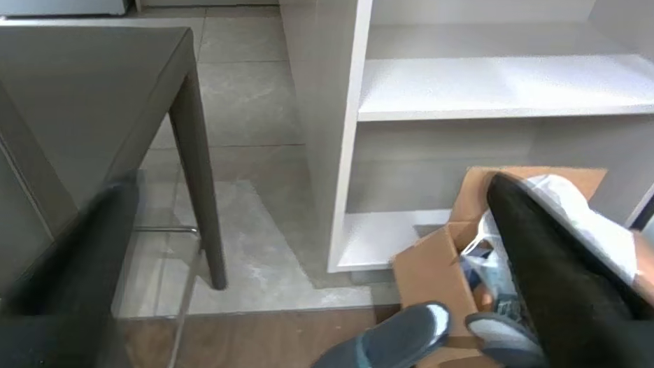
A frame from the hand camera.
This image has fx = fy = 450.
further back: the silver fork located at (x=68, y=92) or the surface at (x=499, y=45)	No silver fork in this image
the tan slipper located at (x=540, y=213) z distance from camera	No tan slipper in view
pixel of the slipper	(x=376, y=359)
